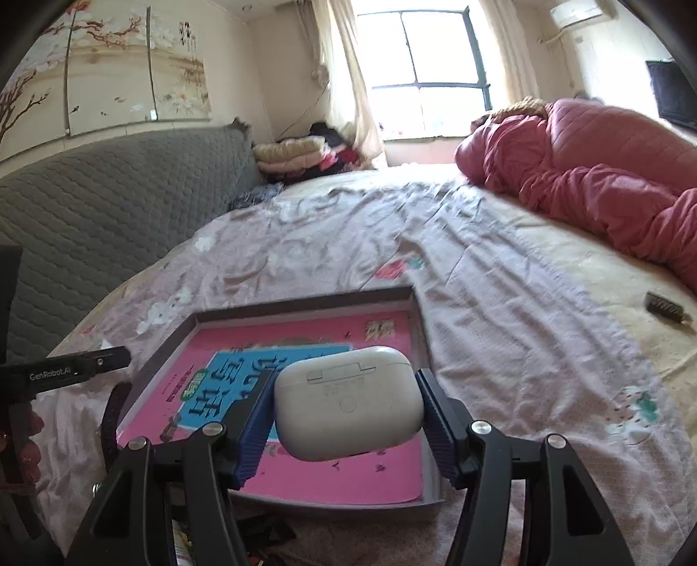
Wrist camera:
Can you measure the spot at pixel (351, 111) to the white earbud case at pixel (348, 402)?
Best guess: 2.773 meters.
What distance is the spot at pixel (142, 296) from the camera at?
It's roughly 0.494 meters from the lens.
